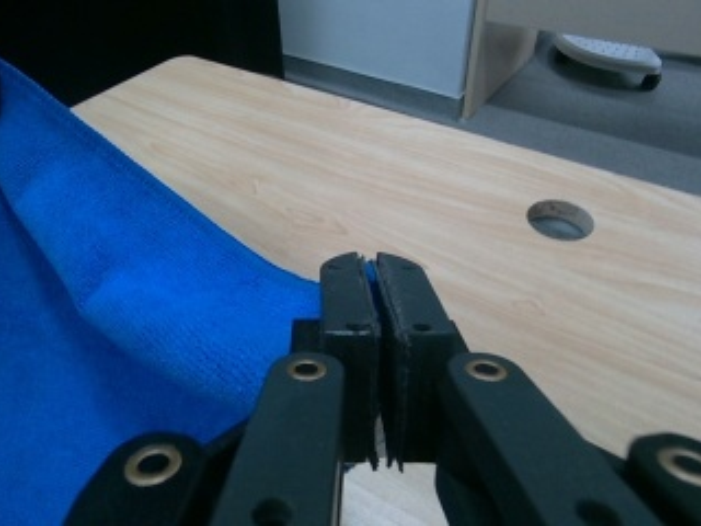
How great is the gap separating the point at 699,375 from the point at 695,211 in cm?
16.0

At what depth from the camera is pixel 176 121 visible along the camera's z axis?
52.4cm

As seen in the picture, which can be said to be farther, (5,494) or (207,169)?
(207,169)

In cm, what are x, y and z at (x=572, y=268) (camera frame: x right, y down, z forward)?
(15.8, 0.4, 34.8)

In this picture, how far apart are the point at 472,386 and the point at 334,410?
1.9 centimetres

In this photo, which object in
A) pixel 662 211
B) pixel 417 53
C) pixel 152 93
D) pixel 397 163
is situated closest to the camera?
pixel 662 211

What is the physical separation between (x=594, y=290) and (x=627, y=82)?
174.4 cm

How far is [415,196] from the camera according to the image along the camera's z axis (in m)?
0.412

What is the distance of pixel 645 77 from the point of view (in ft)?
5.492

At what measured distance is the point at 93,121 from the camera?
1.748ft

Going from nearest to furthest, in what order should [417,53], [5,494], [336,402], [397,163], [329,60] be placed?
1. [336,402]
2. [5,494]
3. [397,163]
4. [417,53]
5. [329,60]

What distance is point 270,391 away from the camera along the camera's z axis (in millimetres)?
64

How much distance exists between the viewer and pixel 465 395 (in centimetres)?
6.4

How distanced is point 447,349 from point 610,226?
1.162 ft

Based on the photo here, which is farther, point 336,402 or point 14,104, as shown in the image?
point 14,104

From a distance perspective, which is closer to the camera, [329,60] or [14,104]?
[14,104]

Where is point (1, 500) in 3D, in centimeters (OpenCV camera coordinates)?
(-18.4, 12.5, 23.9)

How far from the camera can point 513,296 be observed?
33.1cm

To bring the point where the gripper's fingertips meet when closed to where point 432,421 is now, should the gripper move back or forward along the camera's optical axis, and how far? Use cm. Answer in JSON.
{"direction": "back", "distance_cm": 3.3}

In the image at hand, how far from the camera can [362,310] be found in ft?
0.280

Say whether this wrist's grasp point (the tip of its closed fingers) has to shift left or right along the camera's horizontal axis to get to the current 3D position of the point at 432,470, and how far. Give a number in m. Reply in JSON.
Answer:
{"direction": "right", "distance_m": 0.040}

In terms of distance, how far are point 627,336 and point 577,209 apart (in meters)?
0.125

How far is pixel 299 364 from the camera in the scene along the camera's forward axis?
70 millimetres

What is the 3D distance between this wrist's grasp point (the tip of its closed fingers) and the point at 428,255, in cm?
25.6

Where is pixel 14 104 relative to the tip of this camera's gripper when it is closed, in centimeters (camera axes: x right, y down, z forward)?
(-16.6, -8.3, 10.8)

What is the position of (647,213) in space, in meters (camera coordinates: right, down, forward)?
(0.233, -0.039, 0.386)
